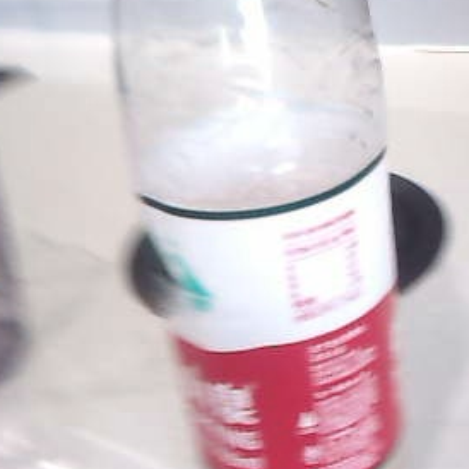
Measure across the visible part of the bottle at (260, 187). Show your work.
Physical size ≈ 5.8 cm
Edge pixels: (140, 198), (387, 177)
Size in pixels = √((387 − 140)² + (198 − 177)²) = 248 px
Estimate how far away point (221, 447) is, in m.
0.212
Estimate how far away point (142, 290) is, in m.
0.388
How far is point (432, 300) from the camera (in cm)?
34.5
